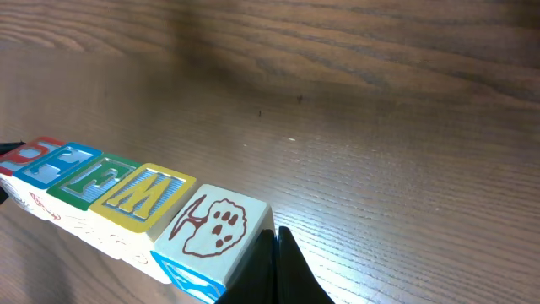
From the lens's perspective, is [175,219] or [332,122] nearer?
[175,219]

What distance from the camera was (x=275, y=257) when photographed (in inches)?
2.83

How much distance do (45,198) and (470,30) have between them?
0.267 m

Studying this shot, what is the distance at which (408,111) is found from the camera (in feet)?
0.643

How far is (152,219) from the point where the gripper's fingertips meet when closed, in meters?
0.042

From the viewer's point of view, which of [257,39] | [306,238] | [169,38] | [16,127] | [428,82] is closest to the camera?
[428,82]

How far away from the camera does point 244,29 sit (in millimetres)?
249

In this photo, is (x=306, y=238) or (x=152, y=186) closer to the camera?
(x=152, y=186)

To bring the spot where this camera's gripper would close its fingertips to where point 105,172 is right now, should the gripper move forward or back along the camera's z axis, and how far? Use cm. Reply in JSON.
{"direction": "forward", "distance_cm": 3.0}

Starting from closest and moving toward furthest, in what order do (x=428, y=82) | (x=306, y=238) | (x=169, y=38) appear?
(x=428, y=82) < (x=306, y=238) < (x=169, y=38)

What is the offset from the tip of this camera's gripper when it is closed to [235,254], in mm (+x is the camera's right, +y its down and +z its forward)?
(-9, -3, -11)

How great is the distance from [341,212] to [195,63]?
19.3 cm

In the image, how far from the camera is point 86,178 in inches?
4.88

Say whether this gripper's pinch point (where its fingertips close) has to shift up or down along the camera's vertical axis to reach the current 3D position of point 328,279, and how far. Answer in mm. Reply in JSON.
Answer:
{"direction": "down", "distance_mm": 67}

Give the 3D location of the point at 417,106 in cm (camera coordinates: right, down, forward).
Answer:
(10.7, -3.1, 19.4)

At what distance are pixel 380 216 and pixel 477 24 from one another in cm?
14.6

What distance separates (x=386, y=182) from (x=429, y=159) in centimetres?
3.3

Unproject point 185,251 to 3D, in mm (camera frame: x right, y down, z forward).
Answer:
(-26, 32, 87)

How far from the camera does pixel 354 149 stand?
210mm

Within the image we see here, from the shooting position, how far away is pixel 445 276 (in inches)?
7.27

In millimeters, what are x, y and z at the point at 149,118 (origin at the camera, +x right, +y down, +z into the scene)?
(-125, -34, 289)

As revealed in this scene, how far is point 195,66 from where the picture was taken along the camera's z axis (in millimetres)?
269

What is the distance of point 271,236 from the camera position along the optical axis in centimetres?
8.4

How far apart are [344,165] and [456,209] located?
0.080 m

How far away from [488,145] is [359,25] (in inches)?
4.86

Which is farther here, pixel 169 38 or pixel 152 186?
pixel 169 38

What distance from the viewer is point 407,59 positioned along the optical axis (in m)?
0.197
